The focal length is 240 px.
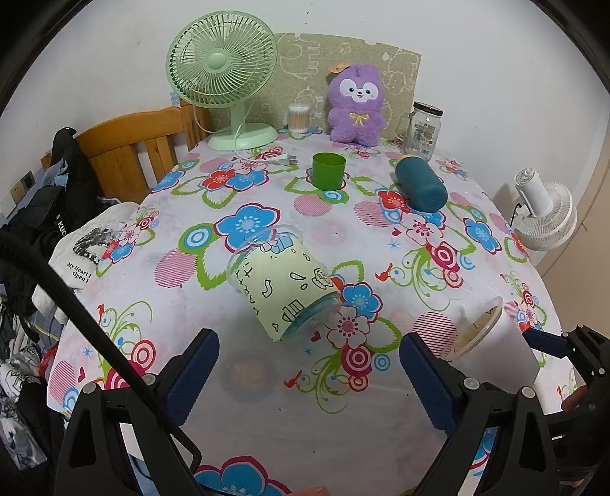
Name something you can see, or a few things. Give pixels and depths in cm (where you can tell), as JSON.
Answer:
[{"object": "teal bottle", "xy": [419, 184], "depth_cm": 30.7}, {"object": "green cup", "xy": [329, 171], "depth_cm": 32.7}, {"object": "green fan", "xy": [223, 76], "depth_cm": 30.2}, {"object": "pale yellow printed sleeve", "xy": [280, 284], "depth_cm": 15.9}, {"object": "white fan", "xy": [545, 214]}]

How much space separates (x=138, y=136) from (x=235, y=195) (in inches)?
21.59

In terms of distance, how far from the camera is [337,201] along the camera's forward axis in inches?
13.08

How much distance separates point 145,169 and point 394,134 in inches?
32.51

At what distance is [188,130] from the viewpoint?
0.520 metres

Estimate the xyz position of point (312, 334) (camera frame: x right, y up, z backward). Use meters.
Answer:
(0.004, -0.060, -0.201)

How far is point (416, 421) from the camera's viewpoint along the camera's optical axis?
147mm

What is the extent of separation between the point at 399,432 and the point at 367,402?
0.039 meters

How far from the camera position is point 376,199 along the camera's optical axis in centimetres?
34.2

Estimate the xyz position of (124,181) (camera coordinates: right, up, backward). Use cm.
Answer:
(-68.0, 31.6, -63.4)

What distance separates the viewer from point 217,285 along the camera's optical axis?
22.9cm

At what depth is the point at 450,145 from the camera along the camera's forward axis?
553 mm

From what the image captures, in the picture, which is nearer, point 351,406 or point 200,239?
point 351,406

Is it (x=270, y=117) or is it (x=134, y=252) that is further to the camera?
(x=270, y=117)

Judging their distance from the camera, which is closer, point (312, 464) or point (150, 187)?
point (312, 464)

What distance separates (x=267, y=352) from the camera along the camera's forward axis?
0.187 metres

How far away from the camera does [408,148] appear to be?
470mm

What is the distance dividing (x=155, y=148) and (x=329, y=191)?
2.007 ft
